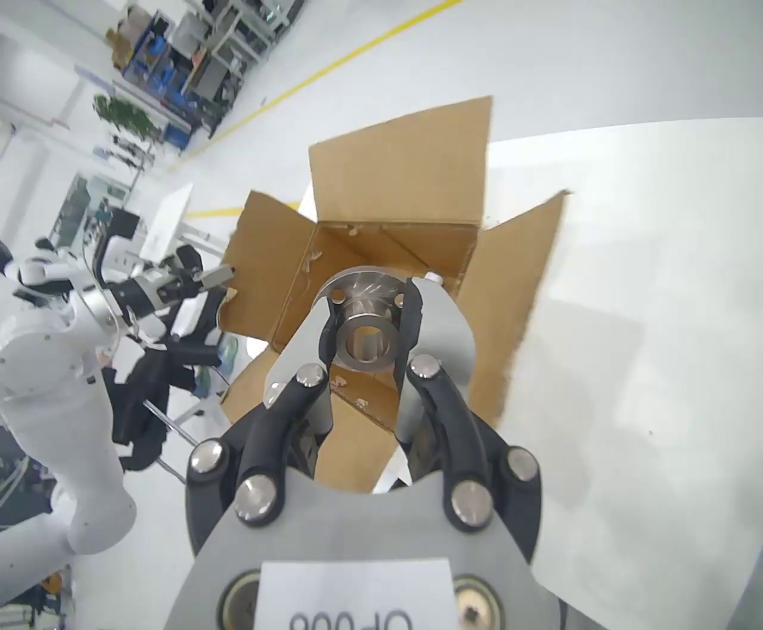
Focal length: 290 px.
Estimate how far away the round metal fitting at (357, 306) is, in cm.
13.1
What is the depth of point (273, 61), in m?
3.587
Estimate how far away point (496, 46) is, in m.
1.340
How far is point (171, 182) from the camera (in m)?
5.152
